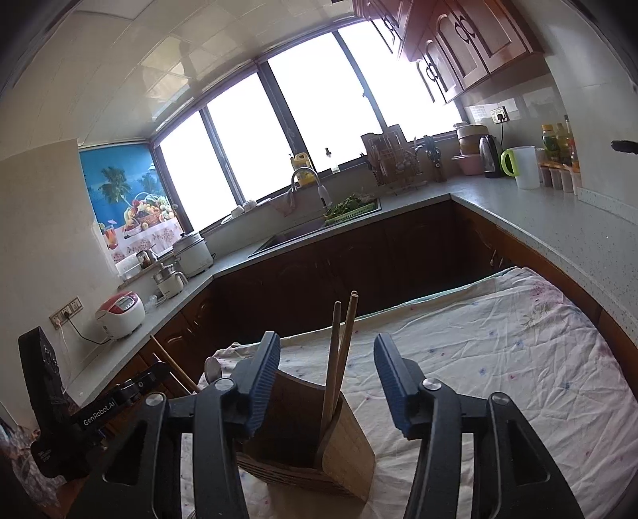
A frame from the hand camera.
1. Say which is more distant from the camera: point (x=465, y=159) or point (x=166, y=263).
Point (x=166, y=263)
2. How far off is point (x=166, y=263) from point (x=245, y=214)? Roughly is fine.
759 mm
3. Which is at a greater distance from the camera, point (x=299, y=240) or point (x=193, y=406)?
Point (x=299, y=240)
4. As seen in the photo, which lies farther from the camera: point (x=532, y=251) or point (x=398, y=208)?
Point (x=398, y=208)
